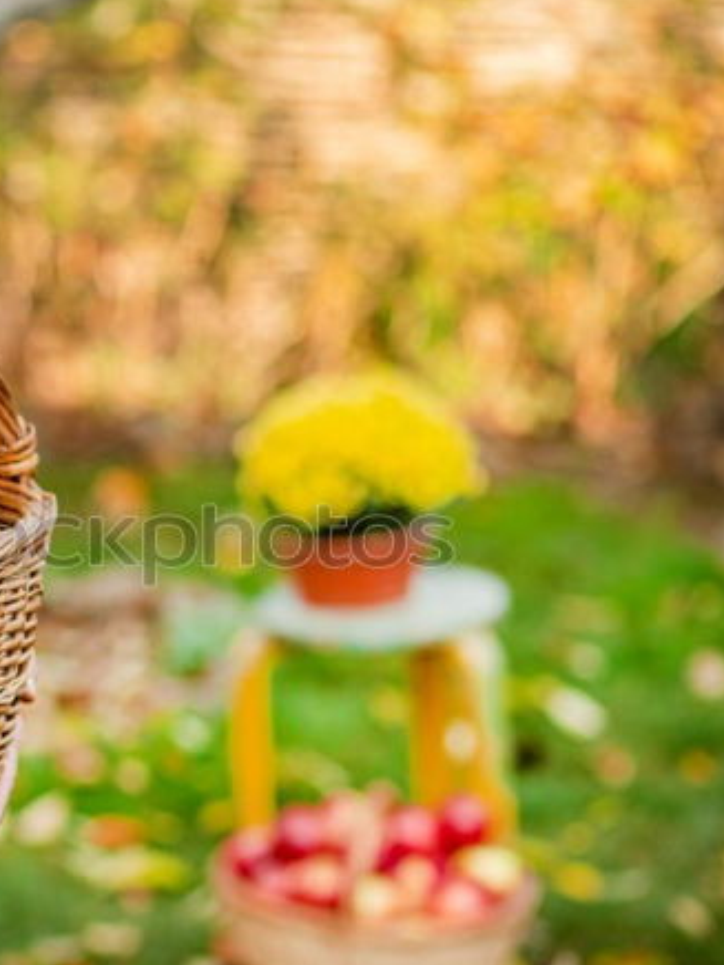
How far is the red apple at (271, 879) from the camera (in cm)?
312.5
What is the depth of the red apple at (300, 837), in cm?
317.0
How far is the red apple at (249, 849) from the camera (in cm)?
320.2
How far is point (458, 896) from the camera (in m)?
3.01
